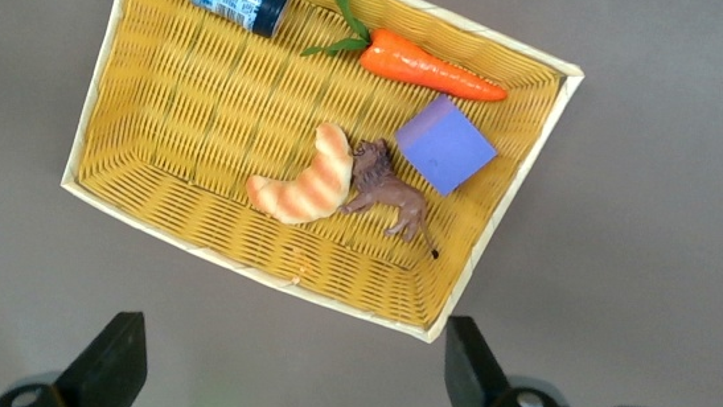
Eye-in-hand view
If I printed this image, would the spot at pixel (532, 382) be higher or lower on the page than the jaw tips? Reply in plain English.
The spot at pixel (532, 382) is lower in the image.

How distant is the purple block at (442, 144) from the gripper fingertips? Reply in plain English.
Straight-line range from the fingertips to the purple block at (442, 144): 30.3 centimeters.

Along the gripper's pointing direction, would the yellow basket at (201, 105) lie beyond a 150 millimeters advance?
Yes.

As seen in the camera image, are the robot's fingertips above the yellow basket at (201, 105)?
No.

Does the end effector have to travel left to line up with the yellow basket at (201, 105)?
Yes.

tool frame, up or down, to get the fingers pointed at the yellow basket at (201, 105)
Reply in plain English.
For pointing at the yellow basket at (201, 105), the required vertical shift in the gripper's frame is up.

